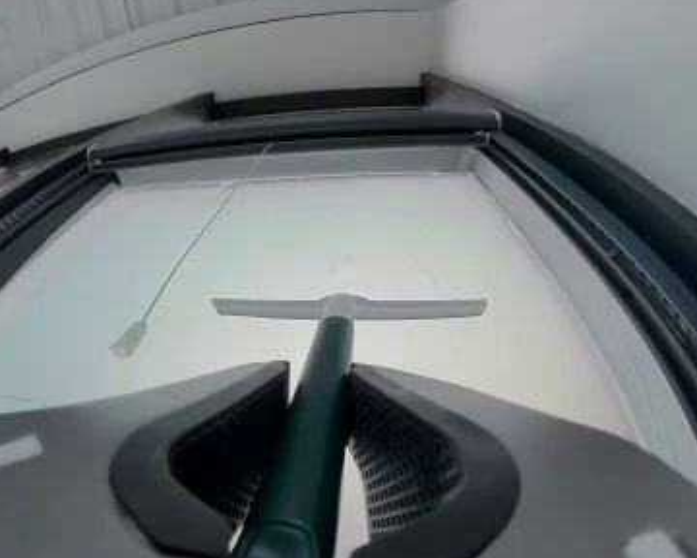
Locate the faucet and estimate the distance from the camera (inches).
not in the image
